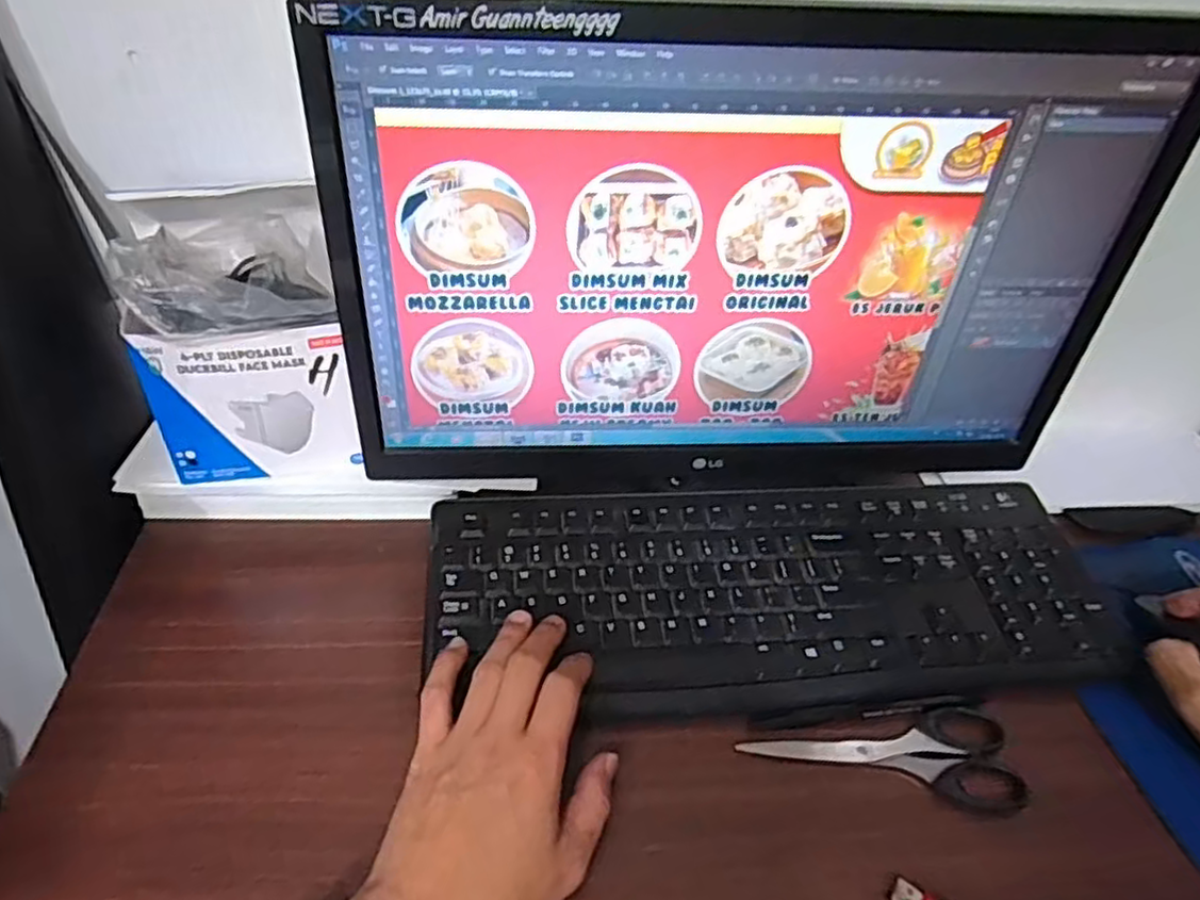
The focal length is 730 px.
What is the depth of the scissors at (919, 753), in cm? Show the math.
Edge pixels: (742, 741), (1016, 812)
Real span across the line of sight: about 16.0 cm
Span in the image = sqrt((1016 - 742)^2 + (812 - 741)^2) = 283 px
Depth = focal length * real span / span in the image = 730 * 16.0 / 283 = 41.3 cm
